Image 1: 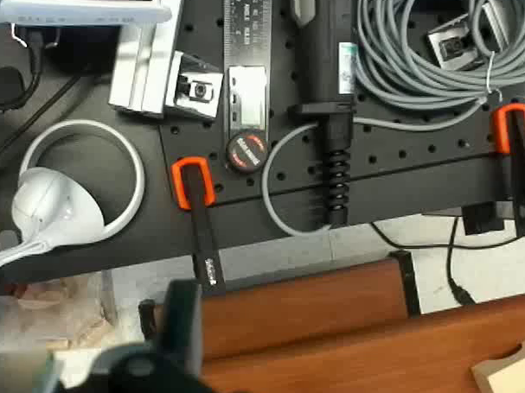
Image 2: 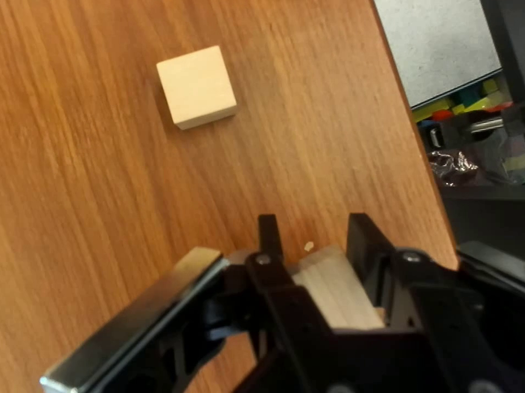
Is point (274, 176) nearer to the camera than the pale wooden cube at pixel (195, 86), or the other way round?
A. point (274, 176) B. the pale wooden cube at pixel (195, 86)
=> B.
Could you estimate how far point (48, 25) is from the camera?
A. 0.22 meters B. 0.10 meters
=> A.
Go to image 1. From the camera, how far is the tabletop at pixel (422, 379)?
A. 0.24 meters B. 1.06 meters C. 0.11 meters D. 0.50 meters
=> D.
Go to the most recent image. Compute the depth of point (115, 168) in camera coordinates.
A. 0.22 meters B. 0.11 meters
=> A.
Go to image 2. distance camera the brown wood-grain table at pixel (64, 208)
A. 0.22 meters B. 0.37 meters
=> A.
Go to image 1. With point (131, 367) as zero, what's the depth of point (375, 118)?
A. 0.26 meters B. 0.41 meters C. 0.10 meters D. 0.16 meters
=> B.
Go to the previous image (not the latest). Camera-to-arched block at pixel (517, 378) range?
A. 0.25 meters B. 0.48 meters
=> B.
